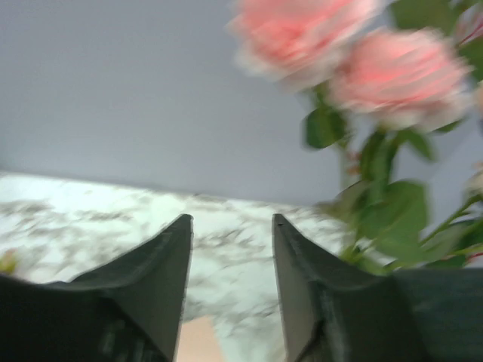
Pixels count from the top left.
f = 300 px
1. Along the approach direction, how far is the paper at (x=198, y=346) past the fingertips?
12 mm.
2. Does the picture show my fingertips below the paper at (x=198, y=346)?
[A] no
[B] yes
[A] no
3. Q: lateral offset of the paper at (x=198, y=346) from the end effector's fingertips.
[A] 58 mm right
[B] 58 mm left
[B] 58 mm left
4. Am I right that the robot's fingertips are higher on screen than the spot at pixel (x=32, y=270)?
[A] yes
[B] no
[A] yes
